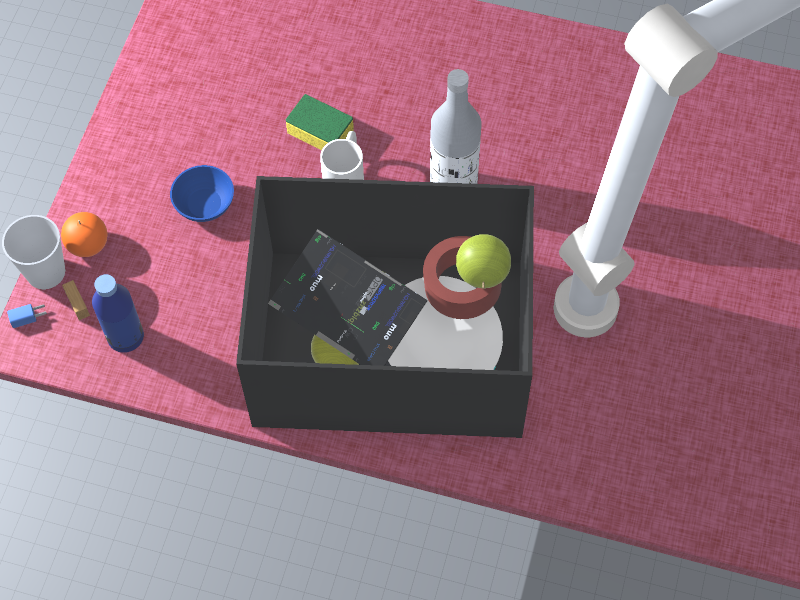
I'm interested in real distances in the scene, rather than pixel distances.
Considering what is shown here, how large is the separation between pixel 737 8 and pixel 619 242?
16.18 inches

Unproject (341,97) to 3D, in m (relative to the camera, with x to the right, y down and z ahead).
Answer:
(-0.097, -0.337, 2.489)

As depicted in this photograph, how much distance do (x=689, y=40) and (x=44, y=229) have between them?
1062 millimetres

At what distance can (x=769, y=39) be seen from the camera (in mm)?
3451

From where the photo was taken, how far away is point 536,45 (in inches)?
99.78

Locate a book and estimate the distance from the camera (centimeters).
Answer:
(347, 301), 212.7 centimeters

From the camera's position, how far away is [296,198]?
2198 mm

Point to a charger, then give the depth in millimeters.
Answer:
(24,315), 2281 millimeters

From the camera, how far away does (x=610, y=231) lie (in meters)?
2.05

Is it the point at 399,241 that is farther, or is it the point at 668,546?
the point at 399,241

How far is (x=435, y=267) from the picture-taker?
2.17 metres

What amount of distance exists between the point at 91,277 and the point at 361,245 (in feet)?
1.40

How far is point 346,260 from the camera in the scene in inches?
84.00

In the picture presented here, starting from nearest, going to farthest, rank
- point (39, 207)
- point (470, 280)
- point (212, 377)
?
point (470, 280)
point (212, 377)
point (39, 207)

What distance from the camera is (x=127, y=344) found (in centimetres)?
225.3

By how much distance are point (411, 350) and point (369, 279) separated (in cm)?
13.2

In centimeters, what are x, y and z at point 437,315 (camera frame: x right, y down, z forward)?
(5.5, 2.3, 221.1)

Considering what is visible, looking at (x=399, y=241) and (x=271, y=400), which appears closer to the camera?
(x=271, y=400)

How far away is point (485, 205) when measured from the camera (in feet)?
7.18
